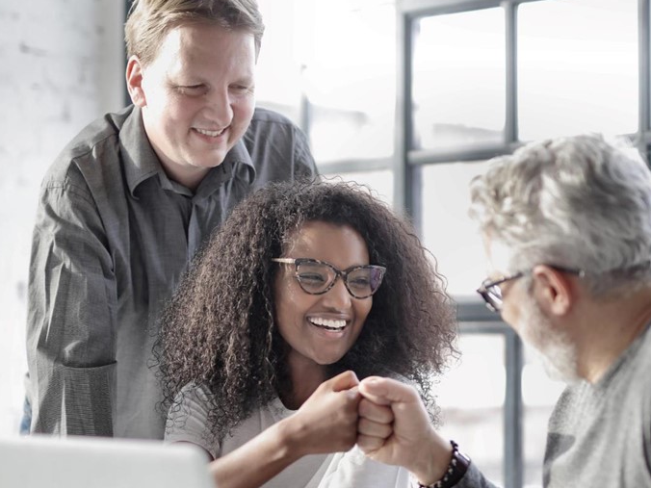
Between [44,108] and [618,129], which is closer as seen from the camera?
[618,129]

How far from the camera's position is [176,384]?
6.60 ft

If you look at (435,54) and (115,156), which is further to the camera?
(435,54)

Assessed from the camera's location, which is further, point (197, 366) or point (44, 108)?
point (44, 108)

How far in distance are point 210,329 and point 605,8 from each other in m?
1.45

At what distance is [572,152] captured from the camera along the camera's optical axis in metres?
1.30

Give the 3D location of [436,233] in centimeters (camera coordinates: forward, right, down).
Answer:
(326, 30, -3)

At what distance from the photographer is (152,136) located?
2.22 metres

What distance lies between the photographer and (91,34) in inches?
159

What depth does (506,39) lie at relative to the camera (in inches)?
120

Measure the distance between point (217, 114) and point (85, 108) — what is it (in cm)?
202

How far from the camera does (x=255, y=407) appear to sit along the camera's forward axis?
6.30 feet

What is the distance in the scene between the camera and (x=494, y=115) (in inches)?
123

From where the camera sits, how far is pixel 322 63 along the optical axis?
11.6 feet

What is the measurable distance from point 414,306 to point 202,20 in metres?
0.60

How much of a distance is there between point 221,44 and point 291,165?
1.26ft

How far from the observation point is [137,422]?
2.26 m

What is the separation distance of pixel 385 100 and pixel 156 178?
126 cm

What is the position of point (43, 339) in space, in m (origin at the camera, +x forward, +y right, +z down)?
(2.07, -0.47, 0.16)

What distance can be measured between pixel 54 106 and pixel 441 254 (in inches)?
56.5

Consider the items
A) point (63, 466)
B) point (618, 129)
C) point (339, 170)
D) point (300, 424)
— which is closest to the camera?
point (63, 466)

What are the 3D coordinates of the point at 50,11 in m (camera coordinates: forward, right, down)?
(3.92, -0.87, -0.74)

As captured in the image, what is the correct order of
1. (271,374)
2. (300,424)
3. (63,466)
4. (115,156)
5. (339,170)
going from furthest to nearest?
(339,170)
(115,156)
(271,374)
(300,424)
(63,466)
